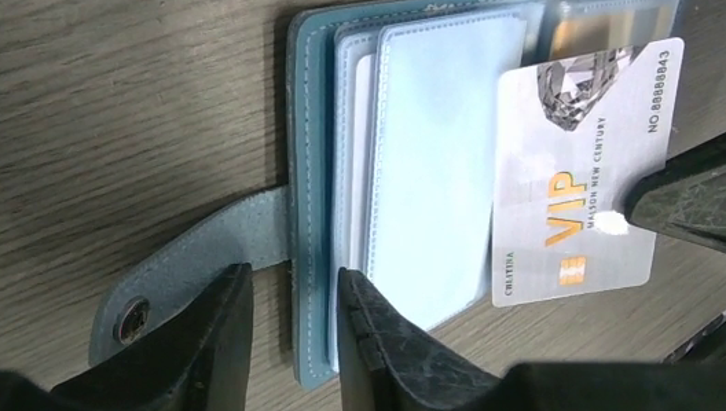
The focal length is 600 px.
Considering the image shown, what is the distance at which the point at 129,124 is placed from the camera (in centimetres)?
11.5

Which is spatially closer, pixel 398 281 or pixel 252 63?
pixel 252 63

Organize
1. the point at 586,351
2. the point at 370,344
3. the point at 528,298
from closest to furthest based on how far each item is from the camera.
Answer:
the point at 370,344 → the point at 528,298 → the point at 586,351

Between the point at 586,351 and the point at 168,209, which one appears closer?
the point at 168,209

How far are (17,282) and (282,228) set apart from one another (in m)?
0.062

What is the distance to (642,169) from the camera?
7.96 inches

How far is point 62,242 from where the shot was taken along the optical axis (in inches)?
4.56

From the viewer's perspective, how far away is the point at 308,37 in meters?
0.127

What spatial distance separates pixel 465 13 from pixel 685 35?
0.129m

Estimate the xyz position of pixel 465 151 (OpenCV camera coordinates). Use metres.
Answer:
(0.028, -0.015, 0.167)

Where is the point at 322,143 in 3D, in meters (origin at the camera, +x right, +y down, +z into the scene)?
(-0.010, -0.015, 0.140)

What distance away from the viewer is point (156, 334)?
0.093 metres

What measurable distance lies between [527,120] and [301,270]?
0.078m

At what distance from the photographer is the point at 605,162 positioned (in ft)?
0.642

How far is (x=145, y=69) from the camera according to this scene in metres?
0.112

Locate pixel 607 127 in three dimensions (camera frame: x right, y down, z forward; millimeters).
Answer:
(74, -24, 190)

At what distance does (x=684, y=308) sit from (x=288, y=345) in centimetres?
28.7

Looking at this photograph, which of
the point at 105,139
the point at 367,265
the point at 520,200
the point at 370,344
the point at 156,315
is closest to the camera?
the point at 370,344

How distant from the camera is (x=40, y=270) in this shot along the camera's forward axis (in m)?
0.115

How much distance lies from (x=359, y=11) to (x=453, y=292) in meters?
0.099

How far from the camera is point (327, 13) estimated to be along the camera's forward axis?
12.7 cm

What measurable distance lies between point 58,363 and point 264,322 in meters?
0.054

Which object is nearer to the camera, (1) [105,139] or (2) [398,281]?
(1) [105,139]
